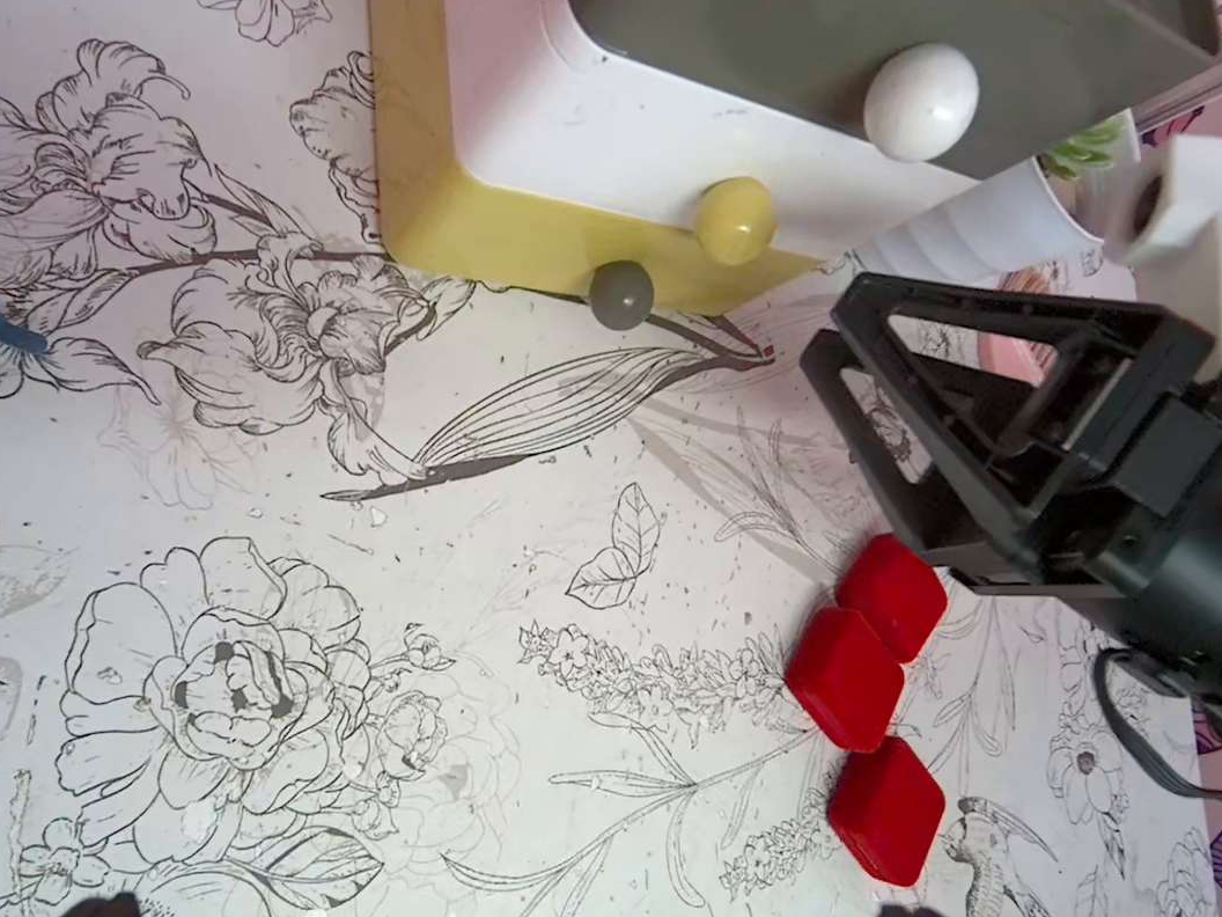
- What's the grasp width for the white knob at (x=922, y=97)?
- I'd estimate 3.0cm.
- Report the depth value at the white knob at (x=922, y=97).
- Around 21.7cm.
